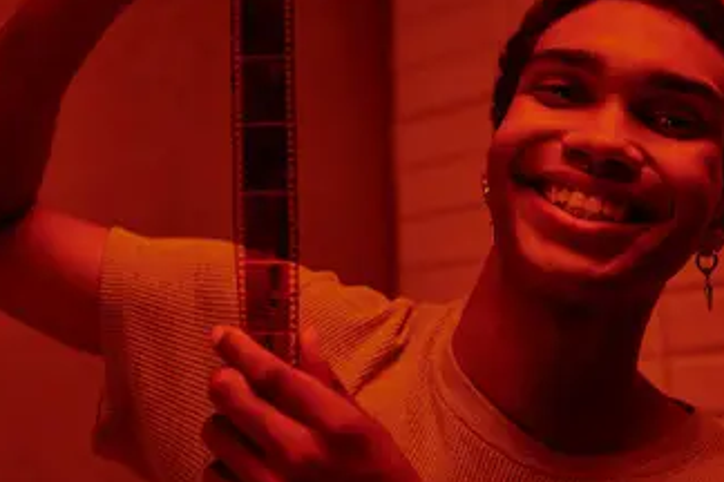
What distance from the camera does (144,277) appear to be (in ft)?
3.15

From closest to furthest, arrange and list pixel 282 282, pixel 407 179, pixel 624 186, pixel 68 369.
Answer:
pixel 282 282 < pixel 624 186 < pixel 68 369 < pixel 407 179

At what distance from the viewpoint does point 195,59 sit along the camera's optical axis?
1.49 meters

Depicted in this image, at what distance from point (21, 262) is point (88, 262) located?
0.05 meters

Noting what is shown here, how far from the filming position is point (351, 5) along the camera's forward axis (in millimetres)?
1689

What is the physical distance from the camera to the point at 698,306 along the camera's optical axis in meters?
1.41

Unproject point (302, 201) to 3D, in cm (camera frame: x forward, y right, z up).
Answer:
(160, -7, 5)

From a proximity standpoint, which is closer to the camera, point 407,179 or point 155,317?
point 155,317

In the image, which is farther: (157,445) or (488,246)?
(488,246)

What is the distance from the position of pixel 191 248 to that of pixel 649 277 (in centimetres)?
34

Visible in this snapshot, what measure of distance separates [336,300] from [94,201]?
0.46 meters

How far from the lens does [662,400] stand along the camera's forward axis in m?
1.05

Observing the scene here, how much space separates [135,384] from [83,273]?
0.09m

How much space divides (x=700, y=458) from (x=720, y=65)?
0.98ft

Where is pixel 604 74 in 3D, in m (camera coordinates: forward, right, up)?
(0.93, 0.17, 0.12)

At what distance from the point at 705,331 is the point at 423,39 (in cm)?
54

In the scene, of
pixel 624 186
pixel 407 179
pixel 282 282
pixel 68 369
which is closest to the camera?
pixel 282 282

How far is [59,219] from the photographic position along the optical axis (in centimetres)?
98

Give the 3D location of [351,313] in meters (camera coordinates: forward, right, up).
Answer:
(1.03, -0.01, -0.06)

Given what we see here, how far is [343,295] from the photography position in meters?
1.04

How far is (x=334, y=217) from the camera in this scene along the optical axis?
1637mm

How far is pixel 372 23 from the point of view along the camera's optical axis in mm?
1712

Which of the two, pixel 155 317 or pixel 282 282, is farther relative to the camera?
pixel 155 317
